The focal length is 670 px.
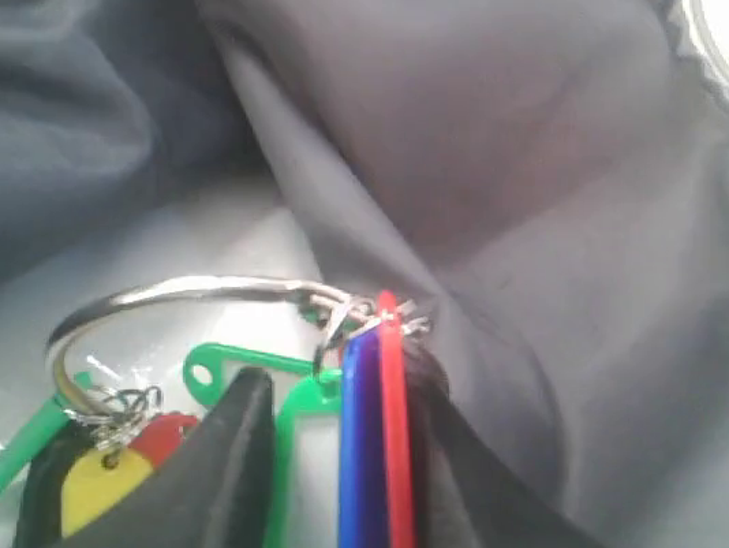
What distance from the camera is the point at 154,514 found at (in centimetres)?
7.3

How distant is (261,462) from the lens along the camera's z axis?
10.3cm

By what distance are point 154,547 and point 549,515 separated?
0.04m

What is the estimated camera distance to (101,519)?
72 millimetres

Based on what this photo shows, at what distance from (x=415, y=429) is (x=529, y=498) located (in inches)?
0.85

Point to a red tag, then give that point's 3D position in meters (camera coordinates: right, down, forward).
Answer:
(400, 470), at (0.005, 0.026, 0.092)

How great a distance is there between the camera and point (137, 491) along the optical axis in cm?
7.9

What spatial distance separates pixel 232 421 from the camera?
0.314 feet

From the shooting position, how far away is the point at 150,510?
7.4 centimetres

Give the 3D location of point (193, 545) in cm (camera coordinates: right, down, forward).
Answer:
(-1.7, 2.7, 6.8)

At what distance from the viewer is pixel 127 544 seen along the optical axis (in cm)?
6.7

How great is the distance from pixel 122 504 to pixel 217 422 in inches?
0.84

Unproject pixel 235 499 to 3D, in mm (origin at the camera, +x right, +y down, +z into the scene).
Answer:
(-16, 27, 83)

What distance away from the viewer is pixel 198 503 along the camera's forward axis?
0.08 m
